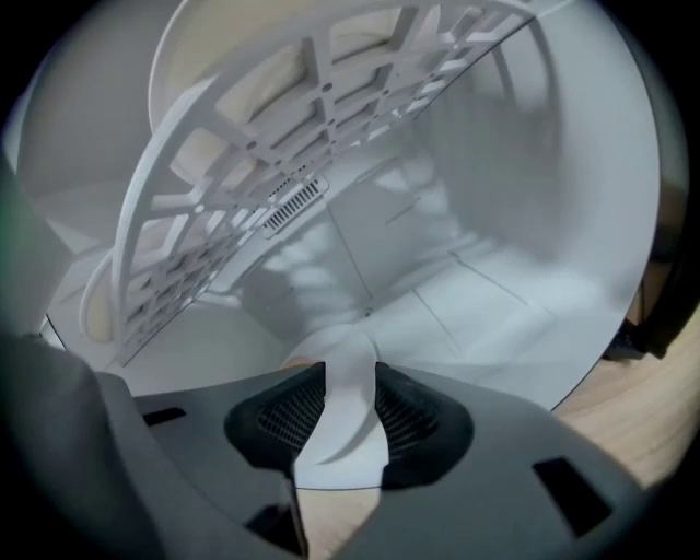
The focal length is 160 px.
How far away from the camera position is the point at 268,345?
0.847 feet

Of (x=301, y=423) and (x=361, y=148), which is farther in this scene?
(x=361, y=148)

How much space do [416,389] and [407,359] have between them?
7.0cm

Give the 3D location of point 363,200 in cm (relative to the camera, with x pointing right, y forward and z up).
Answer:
(1.7, 18.7, 10.0)

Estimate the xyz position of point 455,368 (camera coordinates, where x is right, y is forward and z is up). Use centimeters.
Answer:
(7.7, 10.0, -6.1)

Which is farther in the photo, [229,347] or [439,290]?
[229,347]

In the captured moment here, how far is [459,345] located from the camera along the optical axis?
109mm

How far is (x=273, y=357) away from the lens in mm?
259

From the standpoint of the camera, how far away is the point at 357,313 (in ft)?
0.755

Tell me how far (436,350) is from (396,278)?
12.4cm

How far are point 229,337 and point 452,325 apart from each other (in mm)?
285

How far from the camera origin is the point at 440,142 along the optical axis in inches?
5.00

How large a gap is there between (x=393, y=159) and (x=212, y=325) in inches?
12.75

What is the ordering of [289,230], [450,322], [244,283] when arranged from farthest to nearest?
1. [244,283]
2. [289,230]
3. [450,322]

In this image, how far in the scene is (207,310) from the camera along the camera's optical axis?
0.194m

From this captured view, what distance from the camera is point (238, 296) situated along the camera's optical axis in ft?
0.762

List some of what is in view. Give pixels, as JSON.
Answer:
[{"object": "white wire shelf", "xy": [263, 197]}, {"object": "plate", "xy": [348, 368]}]

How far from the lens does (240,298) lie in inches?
9.19
